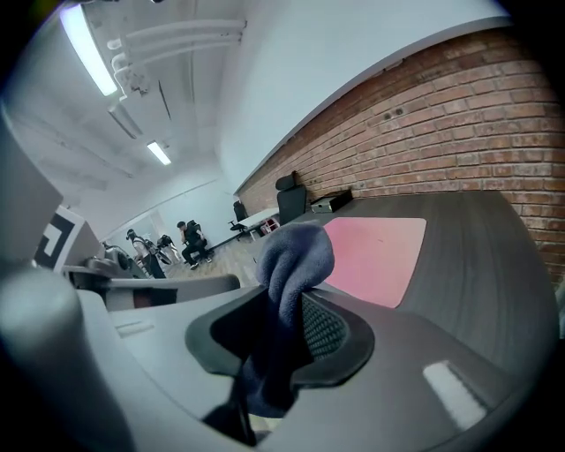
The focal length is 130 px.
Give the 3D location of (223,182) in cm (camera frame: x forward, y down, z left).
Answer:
(389.8, -122.6, 186.3)

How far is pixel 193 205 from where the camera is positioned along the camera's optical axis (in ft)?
11.69

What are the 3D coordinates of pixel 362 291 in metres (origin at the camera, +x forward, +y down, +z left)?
(0.255, 0.158, -0.178)

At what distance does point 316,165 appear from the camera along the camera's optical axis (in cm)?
110.7

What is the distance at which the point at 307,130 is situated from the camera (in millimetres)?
990

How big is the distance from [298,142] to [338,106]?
1.687ft

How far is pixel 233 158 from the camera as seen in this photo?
2499mm

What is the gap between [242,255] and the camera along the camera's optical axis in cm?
273.9

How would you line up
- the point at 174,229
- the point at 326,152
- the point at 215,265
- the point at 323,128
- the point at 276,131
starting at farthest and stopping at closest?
the point at 174,229
the point at 215,265
the point at 276,131
the point at 326,152
the point at 323,128

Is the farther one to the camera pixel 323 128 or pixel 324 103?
pixel 323 128

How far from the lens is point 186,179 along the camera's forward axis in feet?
11.18

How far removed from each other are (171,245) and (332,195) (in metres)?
4.49

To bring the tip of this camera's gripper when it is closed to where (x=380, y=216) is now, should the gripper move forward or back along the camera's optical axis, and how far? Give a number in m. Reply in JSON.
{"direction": "forward", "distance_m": 0.422}

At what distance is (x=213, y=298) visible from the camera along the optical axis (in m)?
0.07

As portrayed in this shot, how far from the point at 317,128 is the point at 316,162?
0.938 feet

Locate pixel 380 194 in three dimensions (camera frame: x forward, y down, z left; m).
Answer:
(0.747, -0.174, -0.633)

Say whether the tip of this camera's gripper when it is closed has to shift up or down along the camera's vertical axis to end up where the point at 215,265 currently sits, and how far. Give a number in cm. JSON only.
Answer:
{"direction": "down", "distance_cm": 93.7}

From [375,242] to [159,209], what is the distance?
4819mm

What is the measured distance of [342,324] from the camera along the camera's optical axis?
0.05m

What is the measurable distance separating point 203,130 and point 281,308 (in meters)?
3.90

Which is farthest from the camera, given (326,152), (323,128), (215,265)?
(215,265)

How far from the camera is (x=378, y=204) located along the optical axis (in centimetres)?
66.2

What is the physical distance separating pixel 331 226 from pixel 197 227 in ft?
12.70

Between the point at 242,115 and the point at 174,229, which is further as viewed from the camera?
the point at 174,229

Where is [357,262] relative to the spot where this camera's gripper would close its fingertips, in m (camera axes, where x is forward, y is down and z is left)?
(0.241, 0.066, -0.219)

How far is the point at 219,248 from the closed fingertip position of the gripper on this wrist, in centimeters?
426.8
